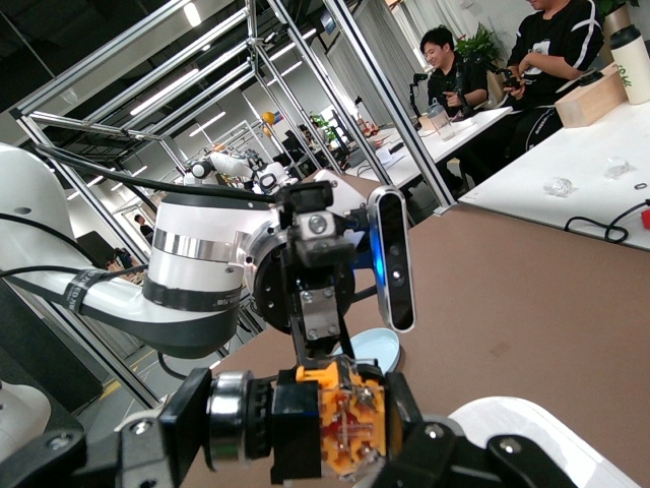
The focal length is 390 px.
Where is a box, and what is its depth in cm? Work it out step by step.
Pixel: (583, 106)
Opposite edges: (584, 86), (603, 115)
Apparent size = √((603 - 584)² + (115 - 86)²) = 35 px
Physical size ≈ 10.4 cm
Depth = focal length · physical size / apparent size = 390 · 10.4 / 35 = 115.9 cm
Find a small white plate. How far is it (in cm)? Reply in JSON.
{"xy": [378, 345], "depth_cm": 82.6}
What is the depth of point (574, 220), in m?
0.821
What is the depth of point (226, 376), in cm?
14.9
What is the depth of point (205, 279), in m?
0.345
